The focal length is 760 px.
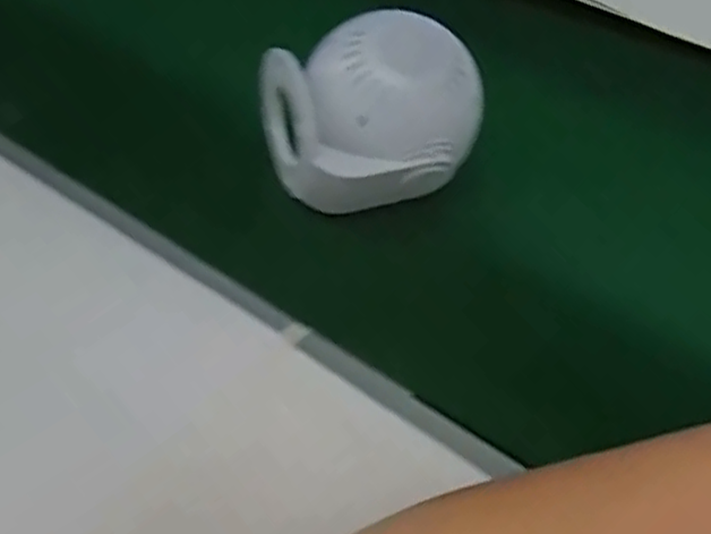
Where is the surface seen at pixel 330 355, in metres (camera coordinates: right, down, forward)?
(-0.013, 0.047, 0.403)

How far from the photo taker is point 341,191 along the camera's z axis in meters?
0.43

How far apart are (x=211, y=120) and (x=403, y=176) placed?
458mm

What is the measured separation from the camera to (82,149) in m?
0.79

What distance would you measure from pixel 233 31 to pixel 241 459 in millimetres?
518

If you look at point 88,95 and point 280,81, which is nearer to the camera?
point 280,81

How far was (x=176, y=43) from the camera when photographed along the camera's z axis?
0.74 meters

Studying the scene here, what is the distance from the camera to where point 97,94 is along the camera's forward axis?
2.369 feet

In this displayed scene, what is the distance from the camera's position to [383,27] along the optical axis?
42.5 centimetres

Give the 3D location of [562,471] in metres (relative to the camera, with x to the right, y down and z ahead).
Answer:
(0.073, 0.072, 0.269)

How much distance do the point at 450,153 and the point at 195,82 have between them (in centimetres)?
43.8

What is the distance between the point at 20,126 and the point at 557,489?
2.092 feet

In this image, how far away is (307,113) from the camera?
0.43 m

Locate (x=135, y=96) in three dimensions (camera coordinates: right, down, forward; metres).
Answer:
(-0.218, -0.168, 0.756)

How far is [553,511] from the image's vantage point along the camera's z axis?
0.25 meters

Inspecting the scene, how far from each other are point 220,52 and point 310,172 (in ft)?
1.34

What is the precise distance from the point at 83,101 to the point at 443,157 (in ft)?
1.39

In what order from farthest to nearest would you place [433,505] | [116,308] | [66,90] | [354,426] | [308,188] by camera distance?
[66,90] > [116,308] > [308,188] > [354,426] > [433,505]

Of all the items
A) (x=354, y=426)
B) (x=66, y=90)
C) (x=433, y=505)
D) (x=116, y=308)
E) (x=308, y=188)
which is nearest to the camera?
(x=433, y=505)

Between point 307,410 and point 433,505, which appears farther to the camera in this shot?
point 307,410

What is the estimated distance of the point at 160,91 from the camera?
776 mm

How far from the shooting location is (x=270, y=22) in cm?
79.5
